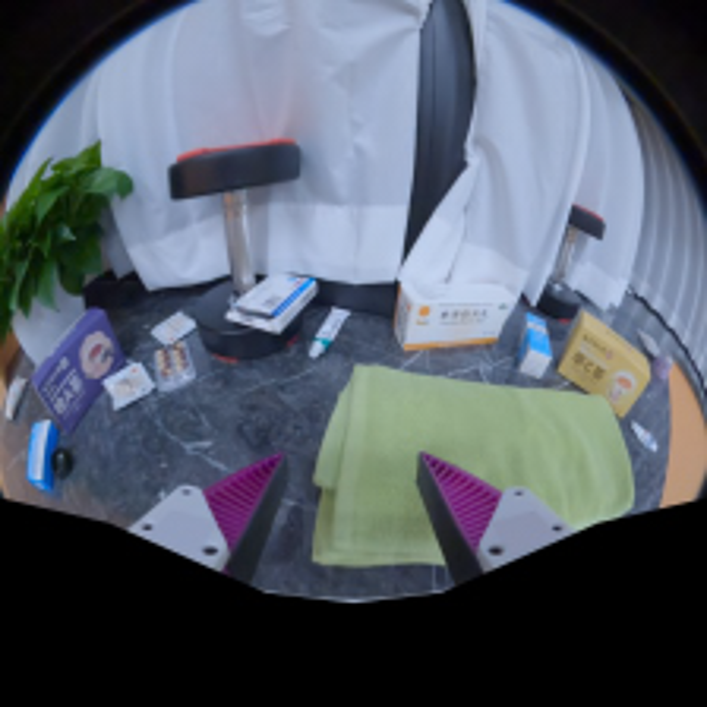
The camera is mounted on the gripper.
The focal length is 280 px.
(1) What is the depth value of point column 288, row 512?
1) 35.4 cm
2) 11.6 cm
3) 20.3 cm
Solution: 3
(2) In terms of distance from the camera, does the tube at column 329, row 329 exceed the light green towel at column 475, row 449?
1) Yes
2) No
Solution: 1
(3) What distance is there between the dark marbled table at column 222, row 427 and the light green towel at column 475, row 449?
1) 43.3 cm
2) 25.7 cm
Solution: 2
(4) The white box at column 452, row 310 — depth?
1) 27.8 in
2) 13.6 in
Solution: 2
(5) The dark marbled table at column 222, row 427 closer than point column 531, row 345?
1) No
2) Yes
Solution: 2
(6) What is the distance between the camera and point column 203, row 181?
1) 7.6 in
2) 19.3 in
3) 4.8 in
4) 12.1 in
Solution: 1
